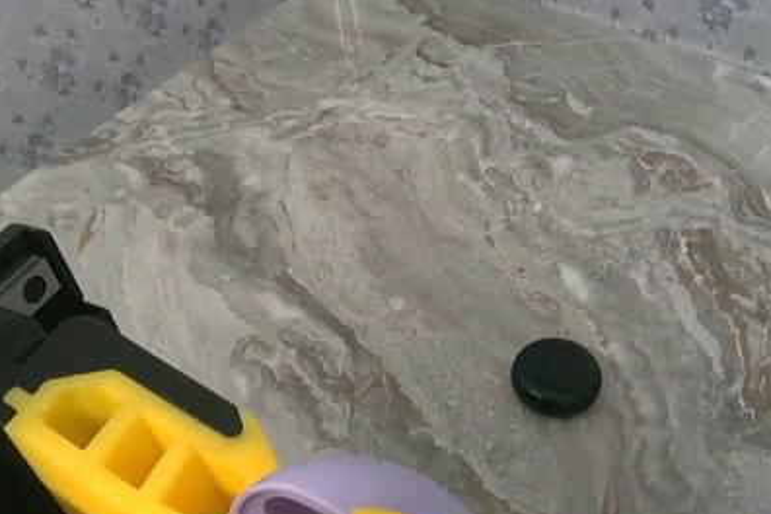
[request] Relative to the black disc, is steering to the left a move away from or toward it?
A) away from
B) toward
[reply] A)
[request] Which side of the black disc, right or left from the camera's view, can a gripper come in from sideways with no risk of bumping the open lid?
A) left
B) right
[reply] B)
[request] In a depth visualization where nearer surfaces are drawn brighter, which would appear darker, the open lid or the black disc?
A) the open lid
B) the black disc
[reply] B)
